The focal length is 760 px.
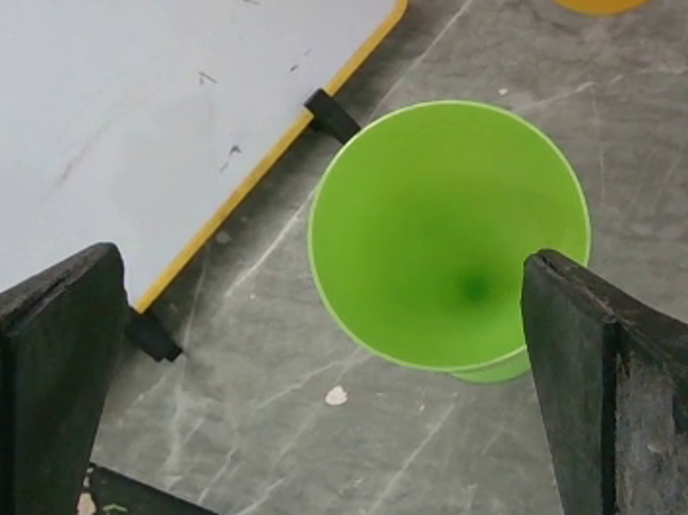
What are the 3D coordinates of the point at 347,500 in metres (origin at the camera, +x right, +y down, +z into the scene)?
(0.002, 0.116, 0.381)

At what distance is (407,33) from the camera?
420 mm

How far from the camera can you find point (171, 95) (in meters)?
0.380

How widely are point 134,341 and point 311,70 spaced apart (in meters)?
0.164

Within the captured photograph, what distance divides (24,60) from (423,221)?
0.716 feet

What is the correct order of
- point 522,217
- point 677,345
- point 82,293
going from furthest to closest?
point 522,217 → point 82,293 → point 677,345

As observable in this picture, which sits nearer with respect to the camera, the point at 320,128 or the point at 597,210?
the point at 597,210

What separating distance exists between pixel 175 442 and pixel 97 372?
28.6 cm

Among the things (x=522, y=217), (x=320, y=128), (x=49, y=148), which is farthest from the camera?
(x=320, y=128)

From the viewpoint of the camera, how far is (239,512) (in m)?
0.393

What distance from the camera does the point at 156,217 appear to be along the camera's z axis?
0.390 m

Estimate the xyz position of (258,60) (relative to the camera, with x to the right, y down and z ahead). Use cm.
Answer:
(-4.4, -10.2, 38.6)

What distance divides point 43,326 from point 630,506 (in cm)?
8.3

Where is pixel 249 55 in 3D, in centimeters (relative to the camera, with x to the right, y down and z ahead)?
(-4.9, -10.4, 38.4)

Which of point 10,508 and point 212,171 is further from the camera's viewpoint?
point 212,171

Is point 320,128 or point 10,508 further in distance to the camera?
point 320,128

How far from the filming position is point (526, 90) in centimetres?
39.8

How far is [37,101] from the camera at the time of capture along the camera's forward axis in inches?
14.50

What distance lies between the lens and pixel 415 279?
0.283m

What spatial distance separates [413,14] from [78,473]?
351 mm

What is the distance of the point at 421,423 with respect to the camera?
1.245 ft

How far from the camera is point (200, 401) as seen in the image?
0.408 meters

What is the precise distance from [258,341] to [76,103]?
152 mm
